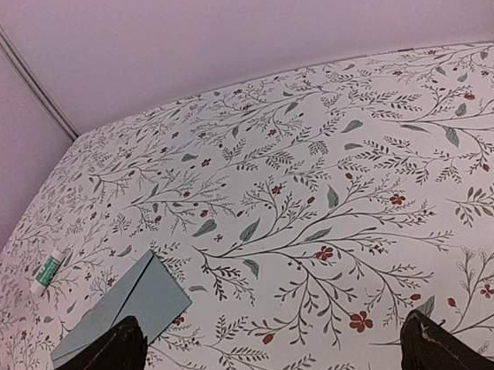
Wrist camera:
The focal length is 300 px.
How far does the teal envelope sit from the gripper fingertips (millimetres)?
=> 270 mm
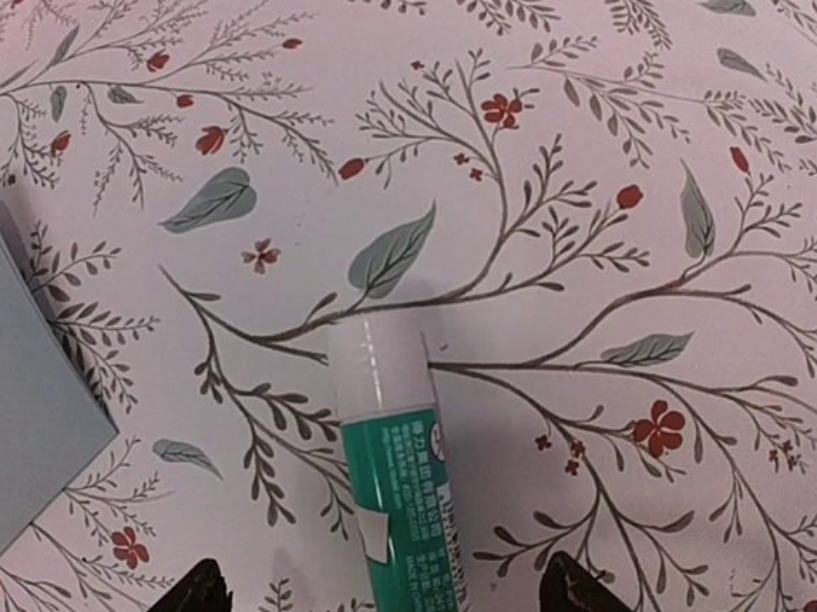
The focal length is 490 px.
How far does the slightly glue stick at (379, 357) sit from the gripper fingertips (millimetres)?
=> 50 mm
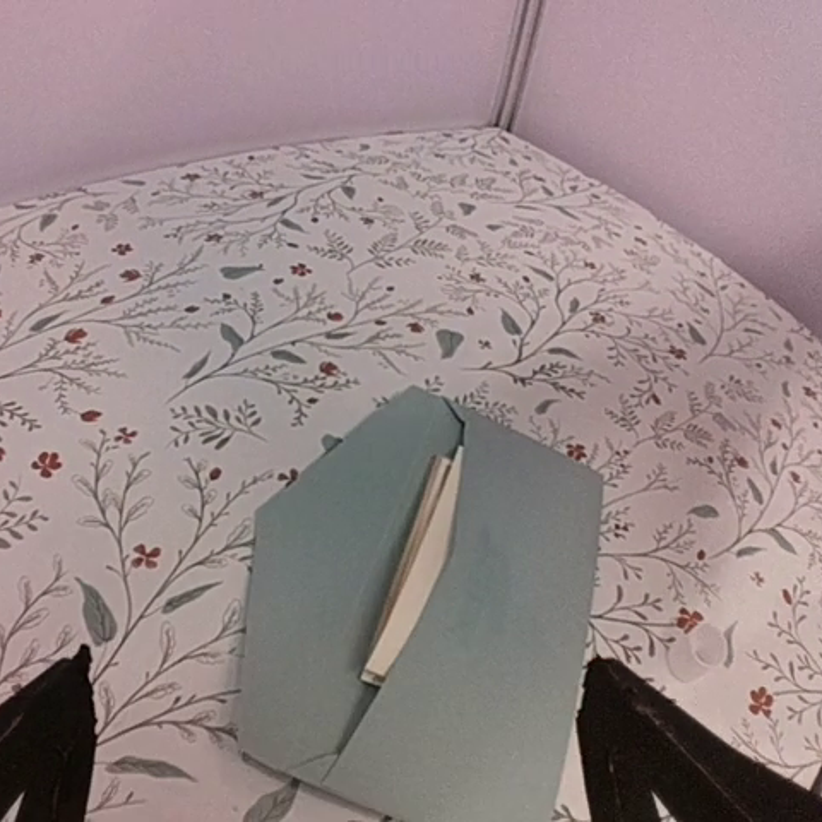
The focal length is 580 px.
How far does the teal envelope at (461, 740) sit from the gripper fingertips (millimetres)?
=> 142 mm
